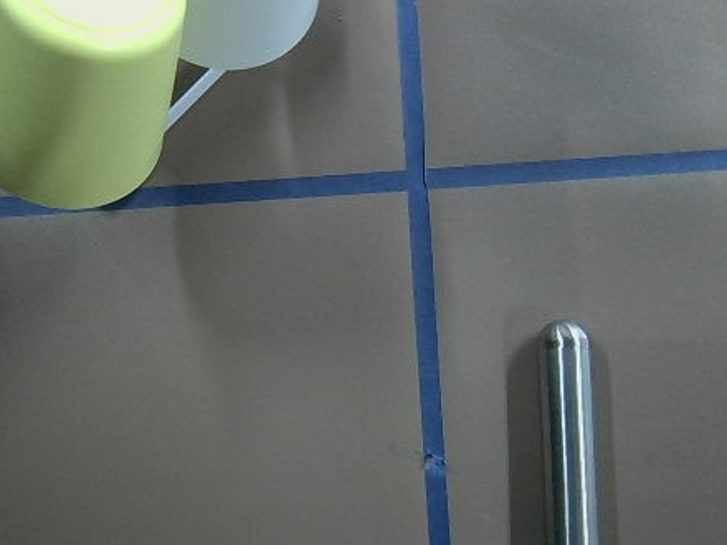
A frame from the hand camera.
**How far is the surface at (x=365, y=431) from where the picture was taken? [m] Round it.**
0.36 m

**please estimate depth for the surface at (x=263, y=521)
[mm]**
357 mm

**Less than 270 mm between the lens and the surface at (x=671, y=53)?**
no

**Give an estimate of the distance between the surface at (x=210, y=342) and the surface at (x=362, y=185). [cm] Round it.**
10 cm

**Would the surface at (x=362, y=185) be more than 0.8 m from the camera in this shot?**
no

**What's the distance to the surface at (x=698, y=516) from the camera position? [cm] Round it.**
37 cm

